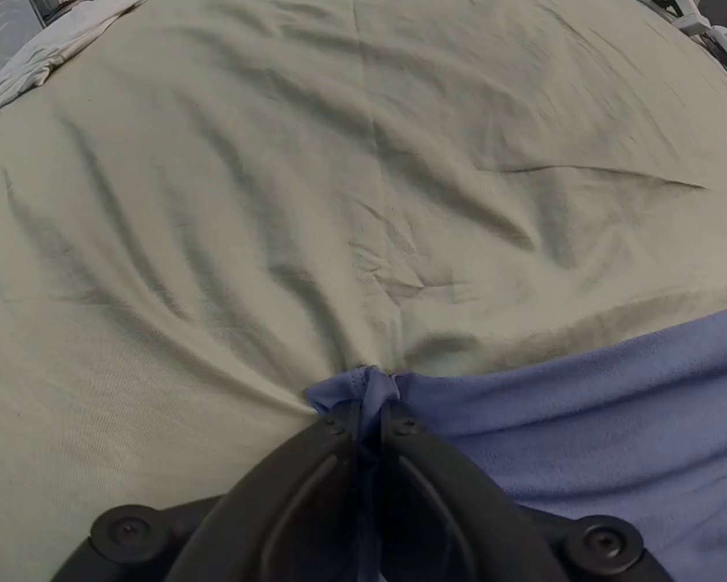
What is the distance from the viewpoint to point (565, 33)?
0.191 meters

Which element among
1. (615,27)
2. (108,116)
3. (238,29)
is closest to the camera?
(108,116)

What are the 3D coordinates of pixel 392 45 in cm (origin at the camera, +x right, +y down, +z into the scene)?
(1.7, -15.2, 16.5)

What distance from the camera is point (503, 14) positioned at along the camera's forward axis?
0.197 meters

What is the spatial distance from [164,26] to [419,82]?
0.270 m

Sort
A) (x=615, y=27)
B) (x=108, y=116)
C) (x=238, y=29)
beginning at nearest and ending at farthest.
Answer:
(x=108, y=116) → (x=238, y=29) → (x=615, y=27)

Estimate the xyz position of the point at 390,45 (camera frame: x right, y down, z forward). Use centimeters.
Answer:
(1.6, -15.2, 16.5)

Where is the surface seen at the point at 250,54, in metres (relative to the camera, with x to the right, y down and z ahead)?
(-0.075, -0.151, 0.166)

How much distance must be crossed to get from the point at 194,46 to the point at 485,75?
0.692 ft

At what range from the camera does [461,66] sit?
158 mm

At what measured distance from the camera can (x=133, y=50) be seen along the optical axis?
0.194 m

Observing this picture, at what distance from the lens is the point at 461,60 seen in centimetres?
16.0

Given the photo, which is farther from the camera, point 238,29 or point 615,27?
point 615,27

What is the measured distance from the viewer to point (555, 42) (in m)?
0.182

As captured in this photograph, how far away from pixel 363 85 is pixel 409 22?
3.50 inches

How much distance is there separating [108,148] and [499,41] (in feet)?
0.871

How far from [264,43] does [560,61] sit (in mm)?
213

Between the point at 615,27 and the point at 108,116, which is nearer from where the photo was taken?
the point at 108,116

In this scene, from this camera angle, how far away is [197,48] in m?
0.178

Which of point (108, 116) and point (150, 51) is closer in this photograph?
point (108, 116)

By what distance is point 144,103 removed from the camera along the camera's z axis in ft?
0.504

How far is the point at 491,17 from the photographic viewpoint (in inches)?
7.56

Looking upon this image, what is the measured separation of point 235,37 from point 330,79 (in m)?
0.104
